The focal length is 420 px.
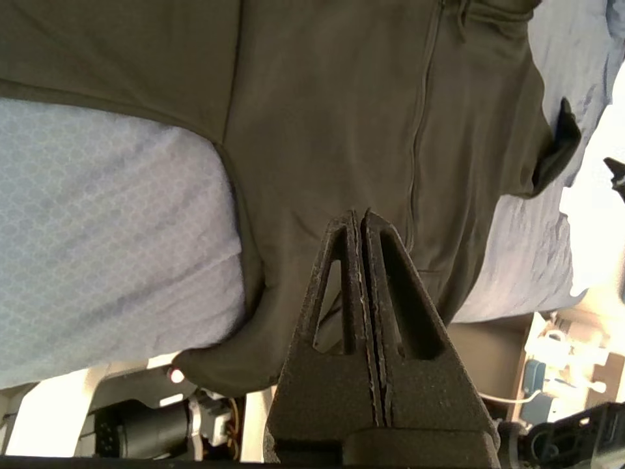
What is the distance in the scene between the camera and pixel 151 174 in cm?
27.7

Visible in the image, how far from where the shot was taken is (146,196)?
0.915ft

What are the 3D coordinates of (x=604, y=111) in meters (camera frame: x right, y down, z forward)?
(0.772, -0.325, 1.112)

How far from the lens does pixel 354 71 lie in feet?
1.297

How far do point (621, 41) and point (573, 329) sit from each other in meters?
0.938

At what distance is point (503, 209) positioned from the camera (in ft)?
2.586

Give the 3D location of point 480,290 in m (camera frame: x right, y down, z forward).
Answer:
(0.319, 0.107, 0.802)

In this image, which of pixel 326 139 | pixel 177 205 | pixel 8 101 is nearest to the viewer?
pixel 8 101

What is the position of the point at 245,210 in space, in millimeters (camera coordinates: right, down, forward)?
(-51, -18, 328)

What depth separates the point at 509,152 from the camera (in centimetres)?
67.1

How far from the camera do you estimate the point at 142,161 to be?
0.270 meters

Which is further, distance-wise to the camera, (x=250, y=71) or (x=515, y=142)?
(x=515, y=142)

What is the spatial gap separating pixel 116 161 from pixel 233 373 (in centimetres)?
25.4

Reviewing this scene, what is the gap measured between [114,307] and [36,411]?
431 mm

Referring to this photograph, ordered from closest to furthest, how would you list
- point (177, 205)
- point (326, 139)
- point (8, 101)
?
point (8, 101)
point (177, 205)
point (326, 139)

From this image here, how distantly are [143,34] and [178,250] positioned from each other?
139 millimetres

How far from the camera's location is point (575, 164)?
1.031m

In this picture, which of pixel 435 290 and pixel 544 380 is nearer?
pixel 435 290

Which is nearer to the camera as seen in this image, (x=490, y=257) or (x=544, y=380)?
(x=490, y=257)

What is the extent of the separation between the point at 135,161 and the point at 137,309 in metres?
0.105

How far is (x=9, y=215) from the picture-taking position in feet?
0.755

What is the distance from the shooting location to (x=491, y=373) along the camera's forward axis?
1360mm

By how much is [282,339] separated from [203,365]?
9.8 centimetres
